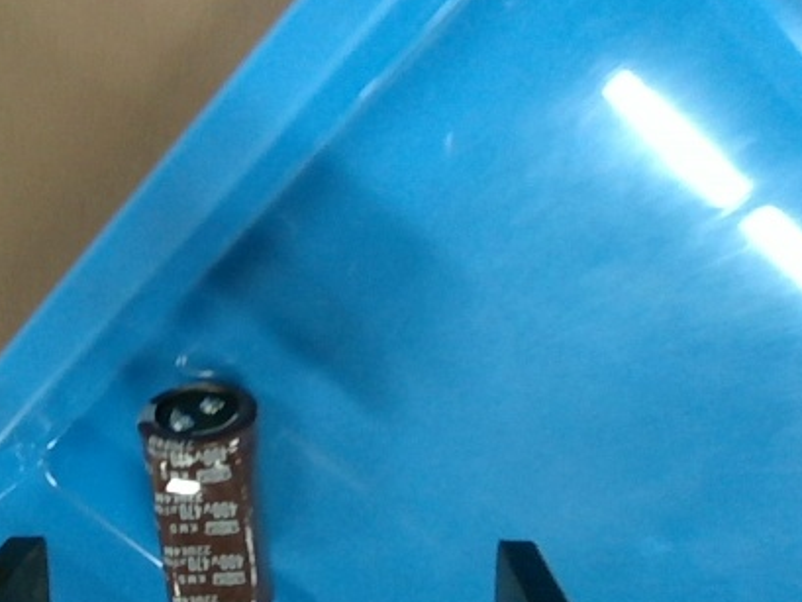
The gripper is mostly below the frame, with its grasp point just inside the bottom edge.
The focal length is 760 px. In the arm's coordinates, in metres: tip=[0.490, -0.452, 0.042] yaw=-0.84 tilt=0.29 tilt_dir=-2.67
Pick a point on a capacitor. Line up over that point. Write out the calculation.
Capacitor: pixel (204, 501)
Where the gripper would land: (294, 460)
Gap right in the image ~ -0.021 m
Gap up in the image ~ 0.000 m
Image right, in the arm's axes = (cos(yaw), sin(yaw)) = (cos(-0.84), sin(-0.84)) = (0.667, -0.745)
Image up, in the arm's axes = (-sin(yaw), cos(yaw)) = (0.745, 0.667)
Move = gap right * image right + gap up * image up = -0.021 * (0.667, -0.745) + 0.000 * (0.745, 0.667) = (-0.014, 0.016) m
Target = tip + move = (0.490, -0.452) + (-0.014, 0.016) = (0.476, -0.436) m
Length of the move = sqrt((-0.014)**2 + 0.016**2) = 0.021 m
Lined up to begin with (within 0.02 m)? 0.021 >= 0.02, so no
